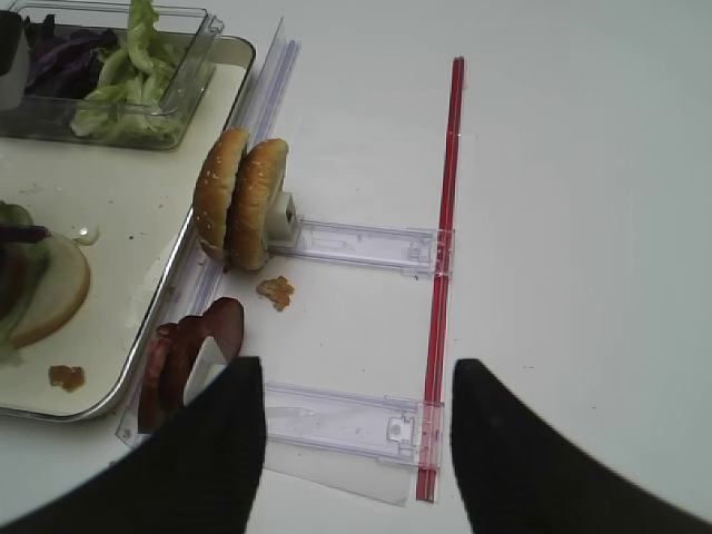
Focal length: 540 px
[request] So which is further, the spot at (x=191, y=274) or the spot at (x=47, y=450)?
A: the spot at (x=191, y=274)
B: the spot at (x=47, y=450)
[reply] A
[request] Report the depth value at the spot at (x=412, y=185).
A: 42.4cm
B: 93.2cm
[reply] A
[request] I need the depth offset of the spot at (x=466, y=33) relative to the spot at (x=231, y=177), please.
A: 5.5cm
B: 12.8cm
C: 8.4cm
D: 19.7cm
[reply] D
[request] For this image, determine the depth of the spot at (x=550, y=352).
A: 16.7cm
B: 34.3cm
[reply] B
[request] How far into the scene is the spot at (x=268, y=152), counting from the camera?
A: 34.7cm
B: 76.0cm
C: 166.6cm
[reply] A
